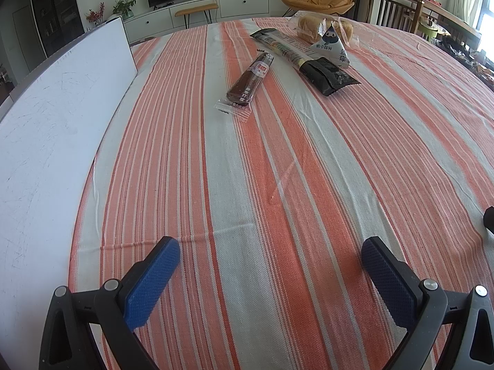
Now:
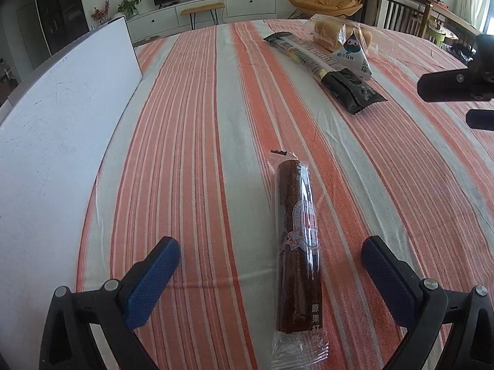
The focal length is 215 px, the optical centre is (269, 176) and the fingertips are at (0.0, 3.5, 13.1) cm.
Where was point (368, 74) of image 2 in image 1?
[347, 63]
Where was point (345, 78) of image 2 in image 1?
[321, 65]
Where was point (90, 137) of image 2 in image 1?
[90, 122]
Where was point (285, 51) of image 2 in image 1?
[268, 45]
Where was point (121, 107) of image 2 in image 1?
[118, 99]
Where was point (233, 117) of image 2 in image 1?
[218, 103]
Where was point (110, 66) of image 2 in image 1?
[108, 61]
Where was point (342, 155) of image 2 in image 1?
[314, 129]
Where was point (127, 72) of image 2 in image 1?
[123, 68]
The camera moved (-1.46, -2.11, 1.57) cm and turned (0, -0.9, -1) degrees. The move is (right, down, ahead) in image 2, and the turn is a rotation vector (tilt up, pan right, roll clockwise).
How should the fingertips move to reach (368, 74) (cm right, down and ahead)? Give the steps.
Same point in image 1: (347, 63)
Lens distortion: too large to triangulate
Estimated depth ≈ 22.2 cm
Right of the camera ≈ 12.2 cm
Down from the camera ≈ -12.6 cm
From the fingertips = (right, down, depth) − fingertips = (12.2, -12.6, 22.2) − (0.0, 3.5, 13.1) = (12.2, -16.1, 9.1) cm
Would closing now pinch that exact spot? no
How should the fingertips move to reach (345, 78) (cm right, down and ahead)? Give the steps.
Same point in image 1: (321, 65)
Lens distortion: too large to triangulate
Estimated depth ≈ 19.0 cm
Right of the camera ≈ 7.7 cm
Down from the camera ≈ -9.9 cm
From the fingertips = (right, down, depth) − fingertips = (7.7, -9.9, 19.0) − (0.0, 3.5, 13.1) = (7.7, -13.4, 5.9) cm
Would closing now pinch that exact spot? no
